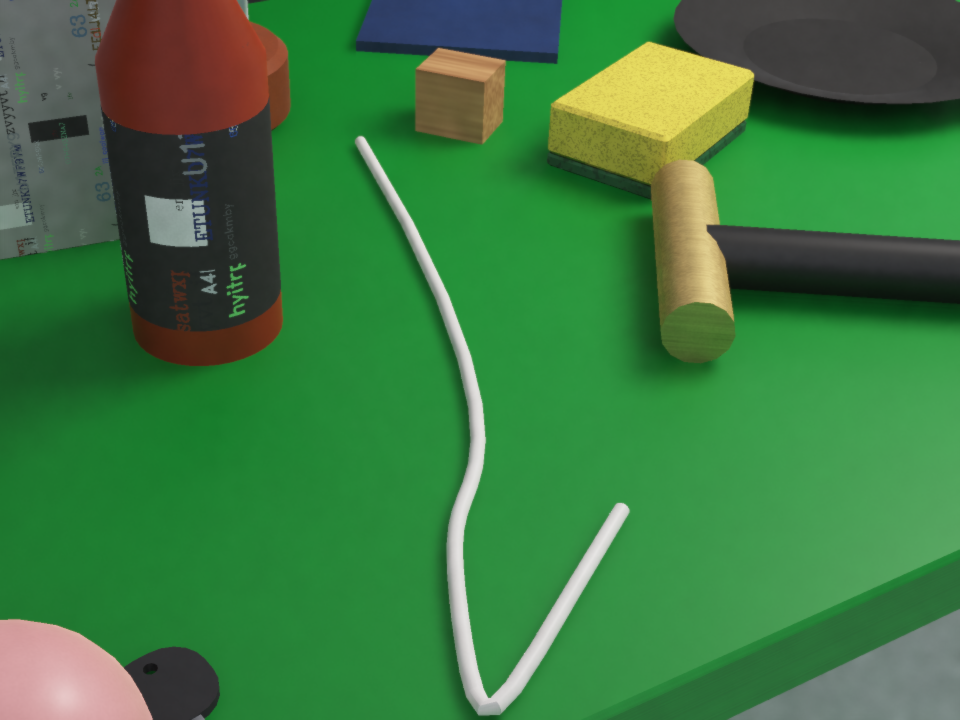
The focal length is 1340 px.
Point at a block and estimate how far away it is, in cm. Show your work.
Pixel: (459, 95)
Edge pixels: (416, 88), (502, 104)
Apparent size = sqrt((502 - 416)**2 + (104 - 88)**2) = 87 px
Real size ~ 4.1 cm
Distance from the camera = focal length * real size / apparent size = 1340 * 4.1 / 87 = 63.1 cm
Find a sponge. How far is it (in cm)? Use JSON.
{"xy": [648, 116], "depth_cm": 58.6}
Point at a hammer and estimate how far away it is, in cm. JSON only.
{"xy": [771, 264], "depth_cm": 51.4}
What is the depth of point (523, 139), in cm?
63.3
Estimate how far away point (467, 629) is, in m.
0.374
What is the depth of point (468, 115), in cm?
62.1
